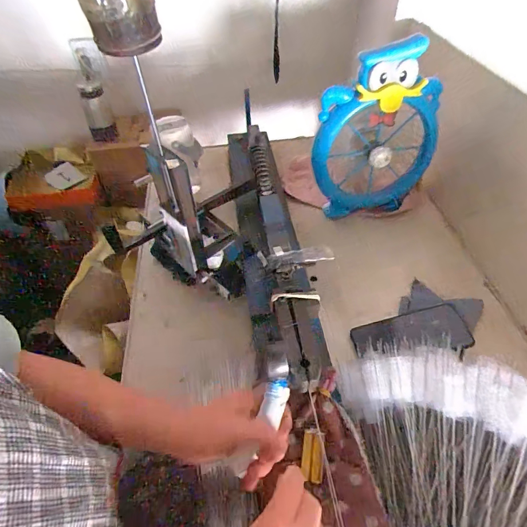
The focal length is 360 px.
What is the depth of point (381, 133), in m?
0.626
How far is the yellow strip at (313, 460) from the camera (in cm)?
39.8
